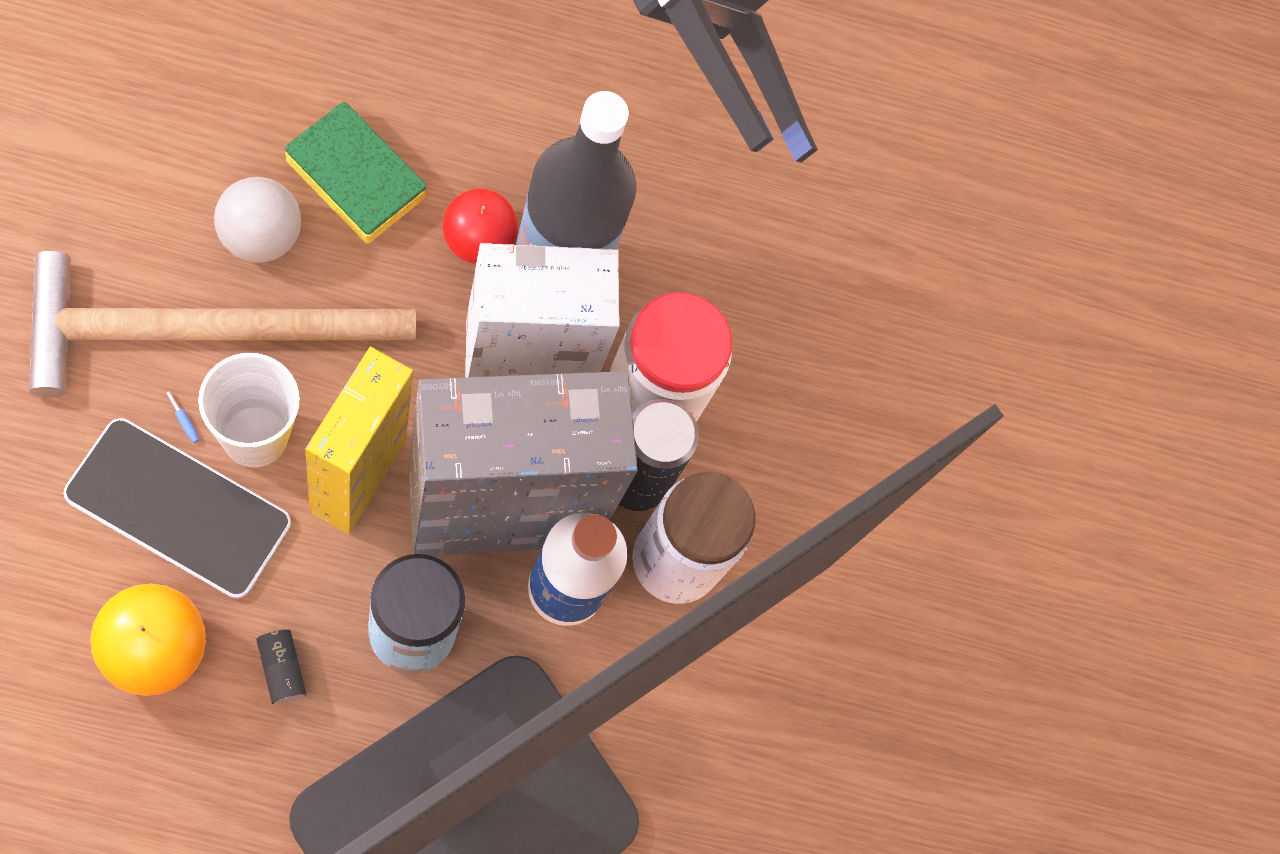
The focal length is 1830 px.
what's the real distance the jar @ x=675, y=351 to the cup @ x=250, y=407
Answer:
Somewhere around 0.34 m.
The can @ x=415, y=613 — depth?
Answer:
It's roughly 1.27 m from the lens.
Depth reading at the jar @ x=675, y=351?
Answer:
Roughly 1.34 m from the viewpoint.
